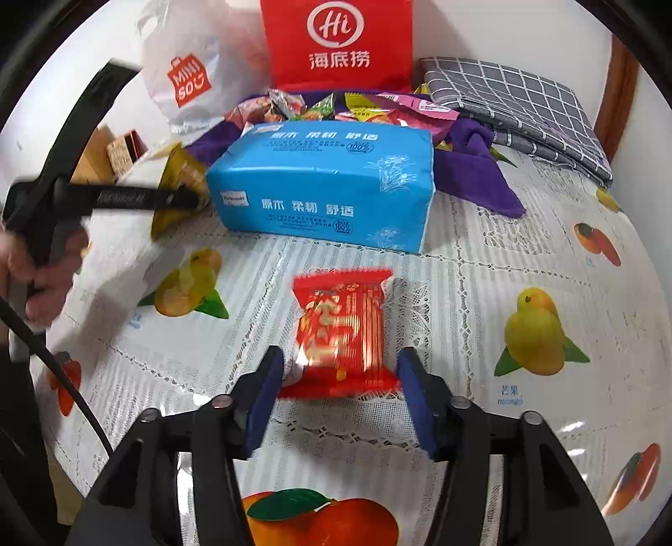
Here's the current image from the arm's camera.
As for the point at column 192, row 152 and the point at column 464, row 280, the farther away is the point at column 192, row 152.
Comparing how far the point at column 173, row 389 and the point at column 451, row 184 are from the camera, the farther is the point at column 451, row 184.
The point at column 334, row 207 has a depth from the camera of 16 centimetres.
